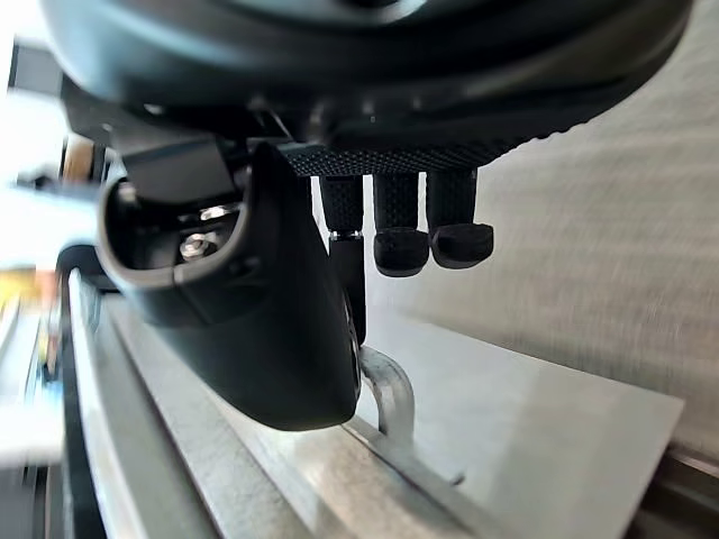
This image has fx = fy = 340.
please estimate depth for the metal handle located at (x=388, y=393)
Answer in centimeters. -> 12.5 cm.
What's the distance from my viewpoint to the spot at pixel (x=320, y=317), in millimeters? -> 67 mm.
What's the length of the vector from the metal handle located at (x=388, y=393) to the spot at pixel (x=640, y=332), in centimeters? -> 50.8 cm.
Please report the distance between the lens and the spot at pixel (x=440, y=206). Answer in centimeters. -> 13.4 cm.
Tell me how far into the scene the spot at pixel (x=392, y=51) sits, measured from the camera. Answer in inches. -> 1.7 in.
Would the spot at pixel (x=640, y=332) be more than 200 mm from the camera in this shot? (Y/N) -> Y.
